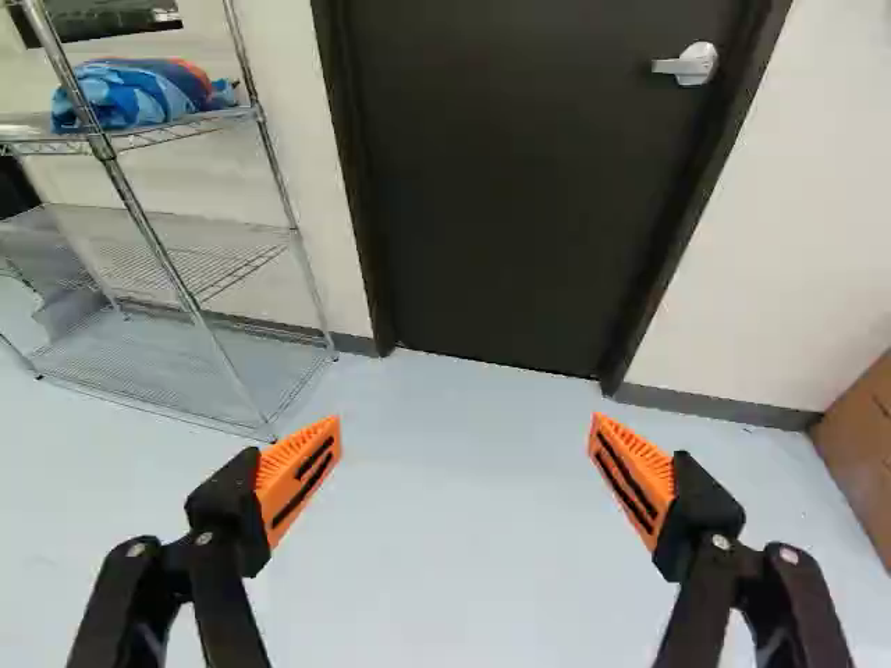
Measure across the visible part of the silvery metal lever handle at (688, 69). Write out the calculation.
True size ≈ 7.2 cm
Edge pixels: (681, 53), (695, 85)
Size in the image = √((695 − 681)² + (85 − 53)²) = 35 px
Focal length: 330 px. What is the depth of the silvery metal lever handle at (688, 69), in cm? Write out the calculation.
Depth = focal length × true size / size in the image = 330 × 7.2 / 35 = 67.9 cm
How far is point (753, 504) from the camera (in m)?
0.980
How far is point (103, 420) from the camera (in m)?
1.157
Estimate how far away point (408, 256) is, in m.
1.172
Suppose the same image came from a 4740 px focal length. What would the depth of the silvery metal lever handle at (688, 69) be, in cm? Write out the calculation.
Depth = focal length × true size / size in the image = 4740 × 7.2 / 35 = 975.1 cm
